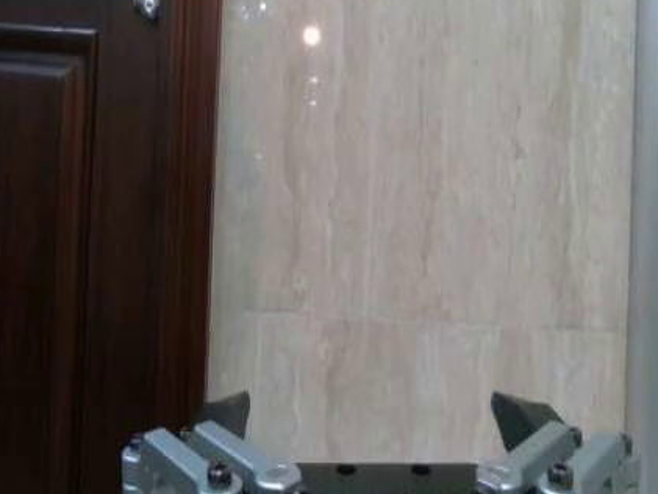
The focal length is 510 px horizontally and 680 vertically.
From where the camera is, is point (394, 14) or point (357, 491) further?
point (394, 14)

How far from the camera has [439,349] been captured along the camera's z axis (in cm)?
60.0

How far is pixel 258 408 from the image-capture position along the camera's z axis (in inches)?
23.36

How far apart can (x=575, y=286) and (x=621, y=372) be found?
0.320 feet

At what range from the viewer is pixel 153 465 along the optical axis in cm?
15.2

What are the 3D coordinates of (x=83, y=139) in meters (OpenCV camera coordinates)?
(-0.330, -0.109, 0.687)

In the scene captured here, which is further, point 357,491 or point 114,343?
point 114,343

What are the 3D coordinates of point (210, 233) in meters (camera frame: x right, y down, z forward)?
(-0.133, -0.012, 0.574)

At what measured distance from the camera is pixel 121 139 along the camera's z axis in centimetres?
68.8

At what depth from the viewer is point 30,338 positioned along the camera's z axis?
0.69 m

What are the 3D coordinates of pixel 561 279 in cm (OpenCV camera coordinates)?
(28.6, 2.9, 60.5)

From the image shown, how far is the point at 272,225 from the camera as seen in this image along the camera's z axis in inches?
23.42

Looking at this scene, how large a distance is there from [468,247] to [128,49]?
1.614ft

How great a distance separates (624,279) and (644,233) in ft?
0.16

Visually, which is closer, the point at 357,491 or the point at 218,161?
the point at 357,491

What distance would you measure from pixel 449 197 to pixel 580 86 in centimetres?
19.6

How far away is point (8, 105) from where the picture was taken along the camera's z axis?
2.250 feet

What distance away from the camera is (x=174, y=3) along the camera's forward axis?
583 millimetres

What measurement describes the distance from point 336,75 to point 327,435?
1.050ft

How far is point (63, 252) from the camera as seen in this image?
0.69 m

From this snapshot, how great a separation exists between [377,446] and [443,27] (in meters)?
0.39
